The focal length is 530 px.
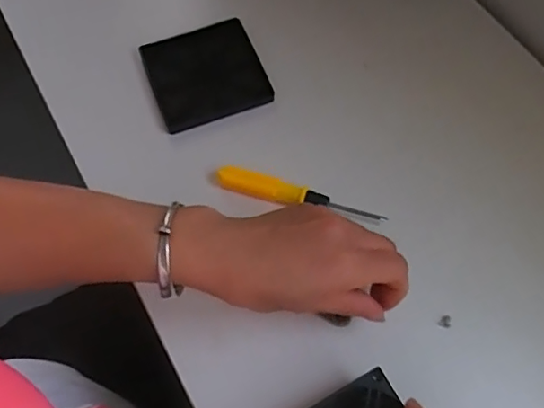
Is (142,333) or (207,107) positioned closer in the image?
(207,107)

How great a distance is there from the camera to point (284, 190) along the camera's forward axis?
0.414 m

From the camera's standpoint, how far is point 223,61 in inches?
19.17

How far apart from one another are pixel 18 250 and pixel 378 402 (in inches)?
9.54

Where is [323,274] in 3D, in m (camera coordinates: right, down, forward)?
(0.030, 0.041, 0.311)

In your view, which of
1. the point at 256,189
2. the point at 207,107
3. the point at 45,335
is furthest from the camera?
the point at 45,335

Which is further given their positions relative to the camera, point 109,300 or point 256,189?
point 109,300

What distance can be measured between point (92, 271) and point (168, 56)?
233mm

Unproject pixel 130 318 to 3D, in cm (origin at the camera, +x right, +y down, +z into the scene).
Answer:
(-17.7, 14.4, 67.0)

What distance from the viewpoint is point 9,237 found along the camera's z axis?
12.89 inches

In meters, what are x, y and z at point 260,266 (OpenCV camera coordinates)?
(-0.006, 0.036, 0.308)

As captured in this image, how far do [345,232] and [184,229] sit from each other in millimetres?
98

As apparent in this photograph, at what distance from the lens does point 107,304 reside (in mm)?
665

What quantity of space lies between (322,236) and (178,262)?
0.088 metres

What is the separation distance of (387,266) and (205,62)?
0.876ft

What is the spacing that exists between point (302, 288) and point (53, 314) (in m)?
0.445

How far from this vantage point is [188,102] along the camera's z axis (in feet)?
1.547

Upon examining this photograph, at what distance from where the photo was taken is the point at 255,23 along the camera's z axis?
0.631 meters

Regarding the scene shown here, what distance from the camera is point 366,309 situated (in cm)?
34.5

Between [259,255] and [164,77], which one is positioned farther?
[164,77]

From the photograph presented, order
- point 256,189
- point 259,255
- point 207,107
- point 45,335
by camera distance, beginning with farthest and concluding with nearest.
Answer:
point 45,335 → point 207,107 → point 256,189 → point 259,255

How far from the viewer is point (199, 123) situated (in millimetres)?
457

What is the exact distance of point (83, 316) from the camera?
25.85 inches
